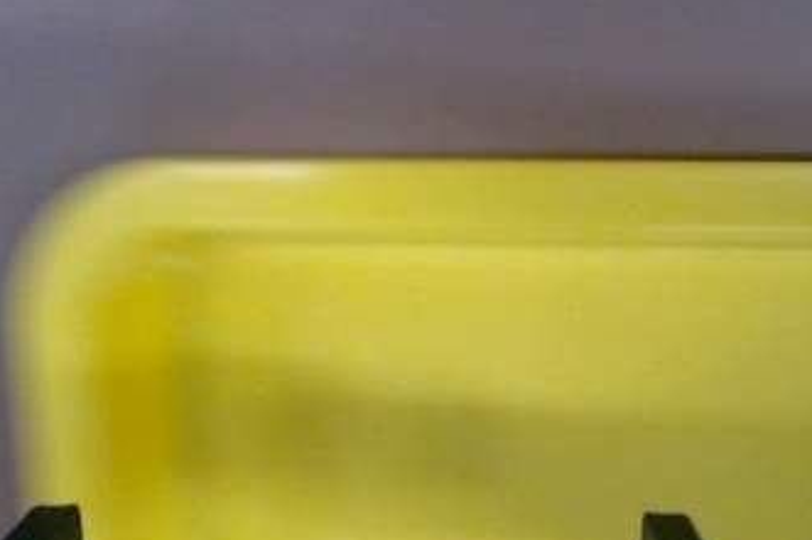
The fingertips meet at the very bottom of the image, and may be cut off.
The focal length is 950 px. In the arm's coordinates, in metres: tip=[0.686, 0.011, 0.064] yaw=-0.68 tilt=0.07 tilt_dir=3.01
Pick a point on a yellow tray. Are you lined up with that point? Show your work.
Yellow tray: at (364, 416)
Where the gripper would land: (400, 402)
Error right in the image ≈ -0.008 m
Error up in the image ≈ -0.004 m
Image right, in the arm's axes = (cos(yaw), sin(yaw)) = (cos(-0.68), sin(-0.68)) = (0.778, -0.629)
Image up, in the arm's axes = (-sin(yaw), cos(yaw)) = (0.629, 0.778)
Move = error right × image right + error up × image up = -0.008 × (0.778, -0.629) + (-0.004) × (0.629, 0.778) = (-0.009, 0.002) m
Target = tip + move = (0.686, 0.011) + (-0.009, 0.002) = (0.677, 0.013) m
Distance to move = √((-0.009)² + 0.002²) = 0.009 m
Lined up (within 0.02 m)? 0.009 < 0.02, so yes
